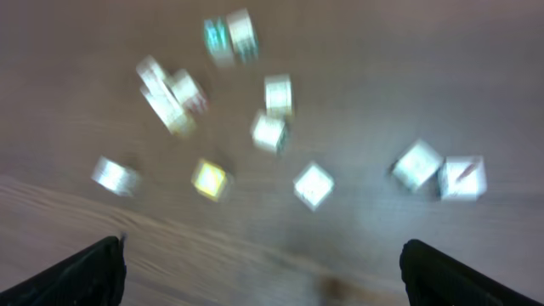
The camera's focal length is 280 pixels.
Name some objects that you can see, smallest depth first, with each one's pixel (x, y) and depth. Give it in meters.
white cube: [461, 178], 0.249 m
white cube: [421, 161], 0.261 m
white cube: [314, 184], 0.282 m
white cube: [269, 133], 0.307 m
yellow cube: [209, 179], 0.310 m
white cube: [278, 95], 0.314 m
white cube: [121, 181], 0.342 m
white cube: [240, 29], 0.349 m

